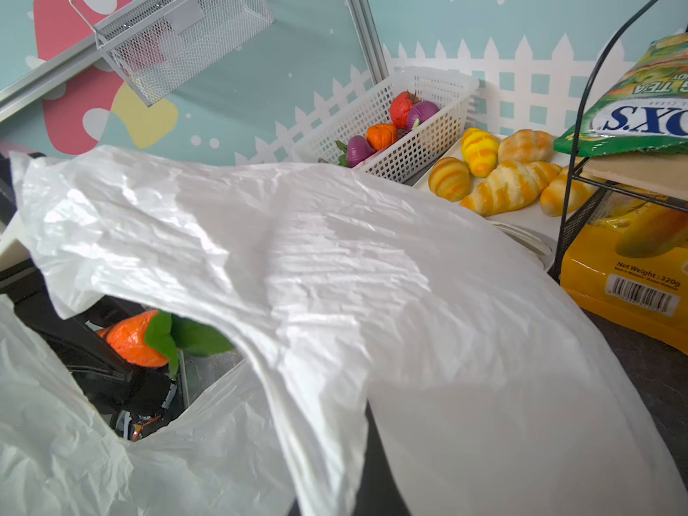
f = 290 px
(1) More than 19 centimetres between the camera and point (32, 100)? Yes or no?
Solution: Yes
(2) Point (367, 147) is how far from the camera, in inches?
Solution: Around 24.7 inches
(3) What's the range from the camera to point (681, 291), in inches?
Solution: Around 9.2 inches
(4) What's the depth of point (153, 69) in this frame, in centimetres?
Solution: Around 43.9 centimetres
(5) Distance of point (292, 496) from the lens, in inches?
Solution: Around 8.7 inches
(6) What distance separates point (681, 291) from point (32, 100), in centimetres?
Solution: Around 86.1 centimetres
